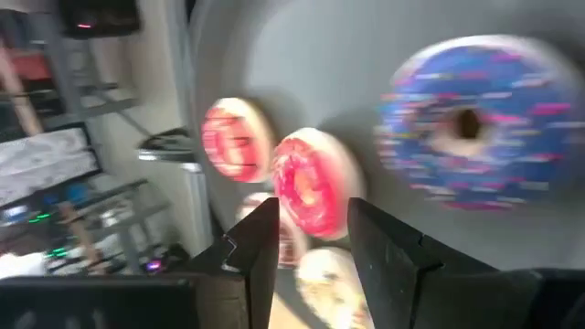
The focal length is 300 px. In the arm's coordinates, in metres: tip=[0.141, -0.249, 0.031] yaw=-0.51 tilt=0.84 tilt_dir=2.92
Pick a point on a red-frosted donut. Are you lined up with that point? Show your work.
Red-frosted donut: pixel (311, 194)
Spot straight below the gripper: (337, 201)
Offset right in the image ~ -0.012 m
Offset up in the image ~ -0.002 m
Image right, in the arm's axes = (cos(yaw), sin(yaw)) = (cos(-0.51), sin(-0.51)) = (0.873, -0.488)
Image up, in the arm's axes = (-sin(yaw), cos(yaw)) = (0.488, 0.873)
Move = offset right * image right + offset up * image up = -0.012 * (0.873, -0.488) + (-0.002) * (0.488, 0.873) = (-0.011, 0.004) m
Goal = tip + move = (0.141, -0.249) + (-0.011, 0.004) = (0.130, -0.245) m
Distance to move = sqrt((-0.011)**2 + 0.004**2) = 0.012 m
Lined up (within 0.02 m)? 0.012 < 0.02, so yes
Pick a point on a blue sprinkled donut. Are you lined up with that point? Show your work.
Blue sprinkled donut: pixel (466, 123)
Spot straight below the gripper: (337, 201)
Offset right in the image ~ 0.031 m
Offset up in the image ~ 0.039 m
Image right, in the arm's axes = (cos(yaw), sin(yaw)) = (cos(-0.51), sin(-0.51)) = (0.873, -0.488)
Image up, in the arm's axes = (-sin(yaw), cos(yaw)) = (0.488, 0.873)
Move = offset right * image right + offset up * image up = 0.031 * (0.873, -0.488) + 0.039 * (0.488, 0.873) = (0.046, 0.019) m
Goal = tip + move = (0.141, -0.249) + (0.046, 0.019) = (0.187, -0.230) m
Distance to move = sqrt(0.046**2 + 0.019**2) = 0.050 m
Lined up (within 0.02 m)? 0.050 >= 0.02, so no
